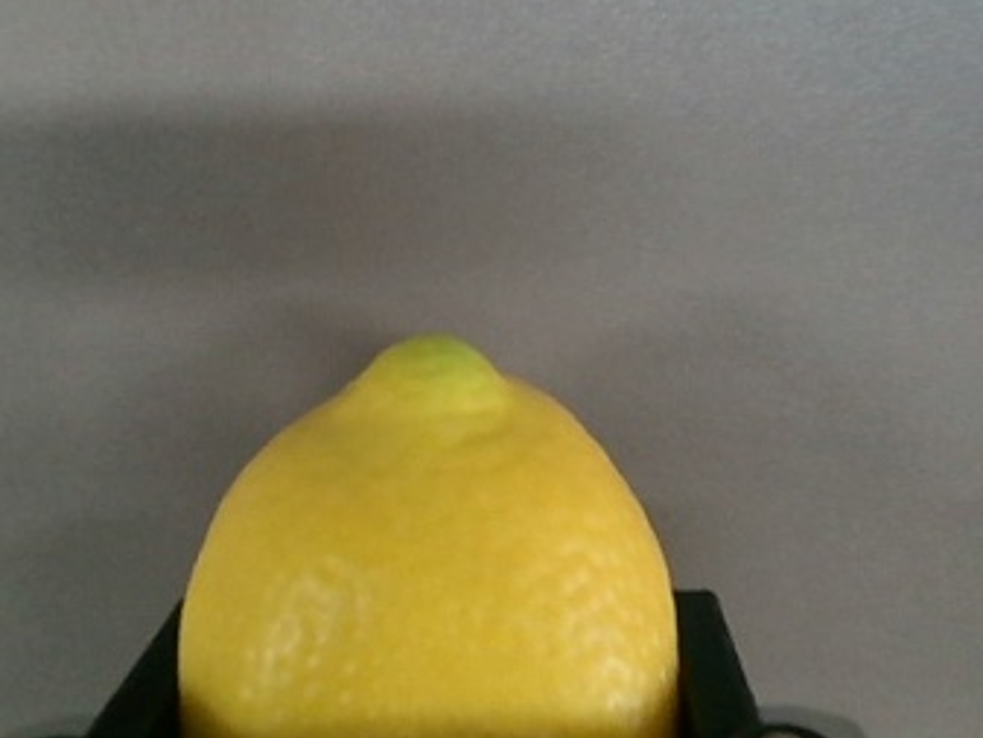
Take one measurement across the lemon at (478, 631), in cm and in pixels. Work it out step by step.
Actual size ≈ 5.8 cm
Endpoints: (182, 631), (675, 631)
Size in pixels = 675 - 182 = 493 px
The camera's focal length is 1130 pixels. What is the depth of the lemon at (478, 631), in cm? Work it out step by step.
Depth = focal length * actual size / size in pixels = 1130 * 5.8 / 493 = 13.3 cm
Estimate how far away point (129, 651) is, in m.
0.209
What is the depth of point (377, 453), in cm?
13.5
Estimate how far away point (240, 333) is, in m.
0.200
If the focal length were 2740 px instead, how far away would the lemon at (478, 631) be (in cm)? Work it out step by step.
Depth = focal length * actual size / size in pixels = 2740 * 5.8 / 493 = 32.2 cm
